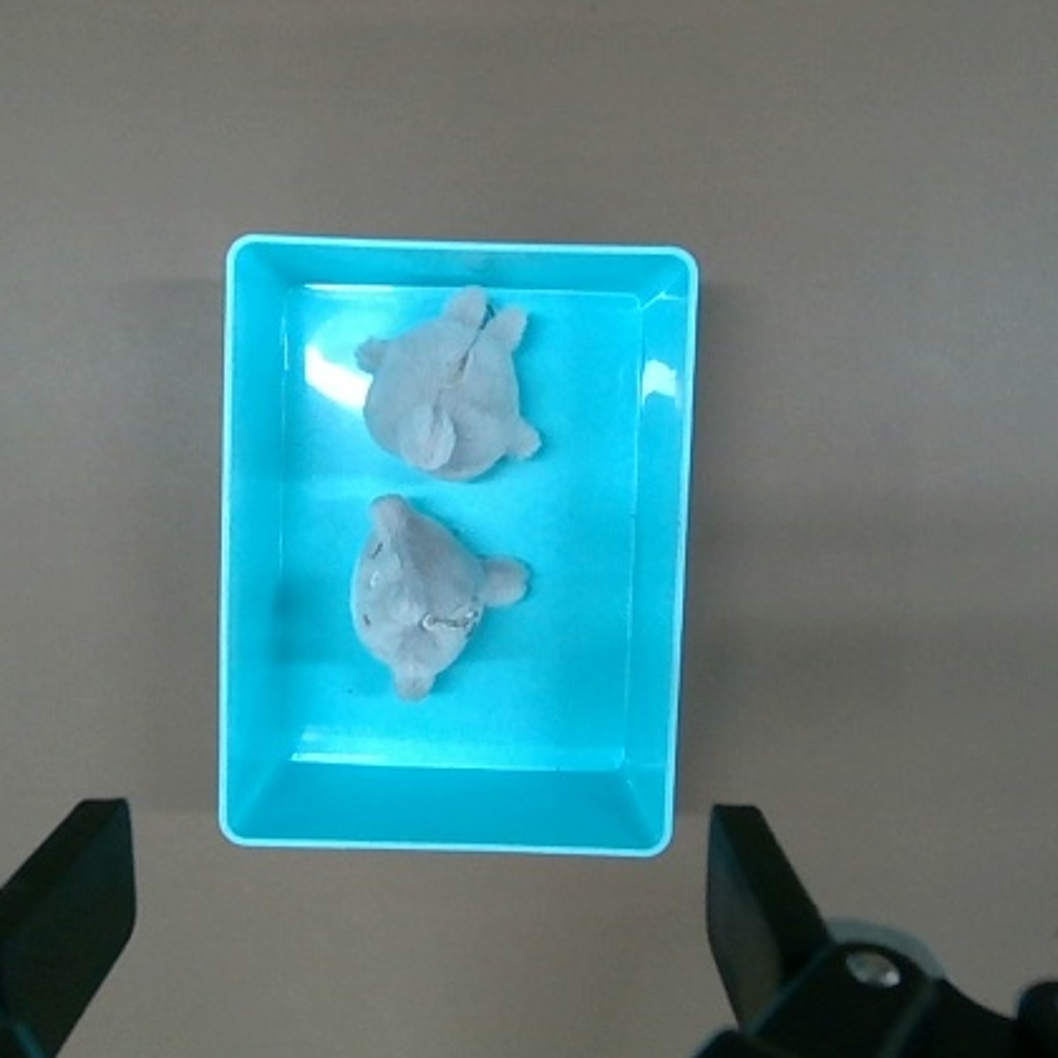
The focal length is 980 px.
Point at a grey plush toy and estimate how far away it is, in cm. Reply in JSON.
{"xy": [419, 593], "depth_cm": 52.8}
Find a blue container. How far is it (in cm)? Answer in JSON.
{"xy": [537, 746], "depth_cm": 61.7}
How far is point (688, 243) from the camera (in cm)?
59.6
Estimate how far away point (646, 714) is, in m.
0.57
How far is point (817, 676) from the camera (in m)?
0.61
